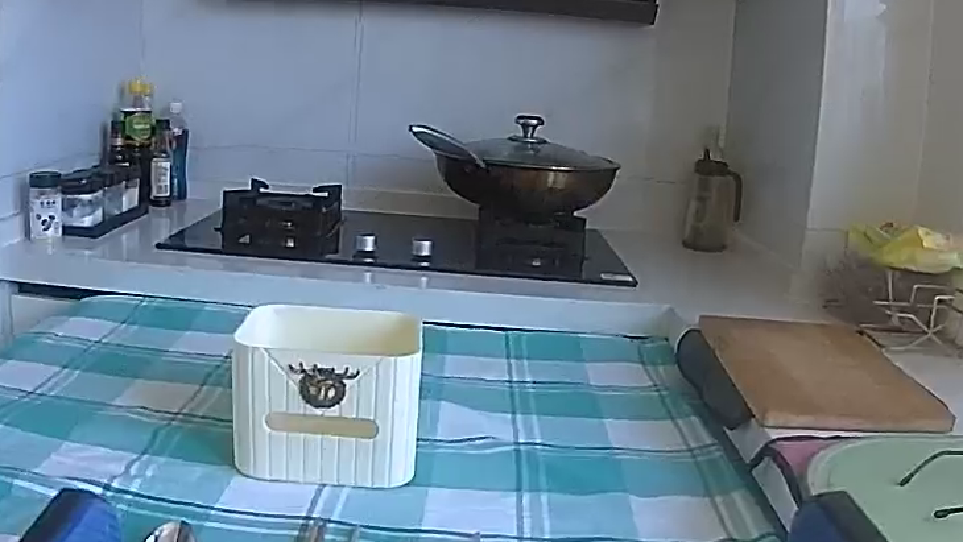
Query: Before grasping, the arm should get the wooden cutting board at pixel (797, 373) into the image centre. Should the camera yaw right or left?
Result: right
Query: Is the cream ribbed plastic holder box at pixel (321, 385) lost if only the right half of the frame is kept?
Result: yes
